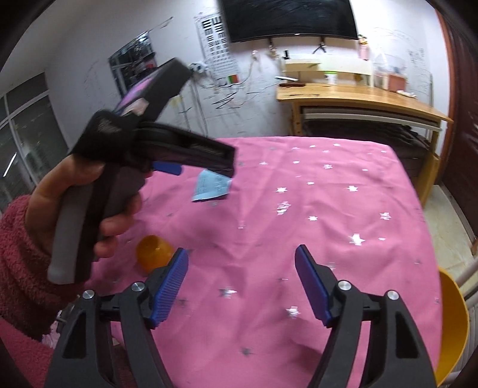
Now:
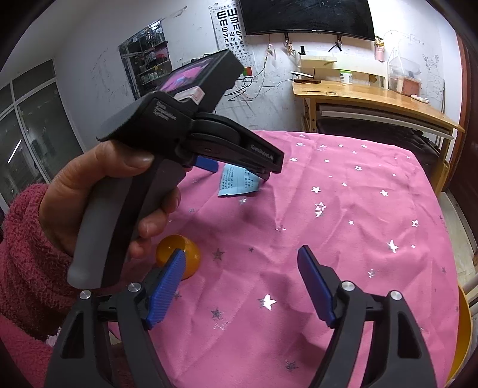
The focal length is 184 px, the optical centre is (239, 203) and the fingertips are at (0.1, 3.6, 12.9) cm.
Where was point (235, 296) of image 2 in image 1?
[200, 287]
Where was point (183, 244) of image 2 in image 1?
[157, 243]
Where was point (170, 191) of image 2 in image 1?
[132, 195]
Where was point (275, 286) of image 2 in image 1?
[236, 278]
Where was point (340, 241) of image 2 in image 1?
[300, 236]
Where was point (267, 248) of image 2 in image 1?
[231, 245]
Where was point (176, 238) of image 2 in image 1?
[152, 238]
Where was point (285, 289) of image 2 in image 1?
[244, 282]
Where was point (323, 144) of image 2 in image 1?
[296, 146]
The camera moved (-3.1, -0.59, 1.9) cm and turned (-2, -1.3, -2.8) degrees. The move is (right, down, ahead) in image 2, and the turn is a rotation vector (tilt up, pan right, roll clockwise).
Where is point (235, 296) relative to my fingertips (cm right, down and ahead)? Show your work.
Match in image 1: (200, 287)
Lens distortion: too large to triangulate
Depth by eye ~ 12.9 cm
Right of the camera ~ -0.3 cm
Down from the camera ~ 7.2 cm
From the fingertips = (right, down, depth) - fingertips = (-0.3, 7.2, 12.9) - (0.1, 3.6, 12.9) = (-0.4, 3.6, 0.0) cm
If I closed now, would that point be between the fingertips? no
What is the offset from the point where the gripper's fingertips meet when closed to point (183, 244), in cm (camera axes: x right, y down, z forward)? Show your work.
Match in image 1: (157, 243)
Lens distortion: too large to triangulate
Depth by eye ~ 14.7 cm
Right of the camera ~ -4.7 cm
Down from the camera ~ 3.5 cm
From the fingertips = (right, down, depth) - fingertips = (-4.7, 3.5, 14.7) - (0.1, 3.6, 12.9) = (-4.8, -0.1, 1.8) cm
If I closed now, would that point be between the fingertips? no
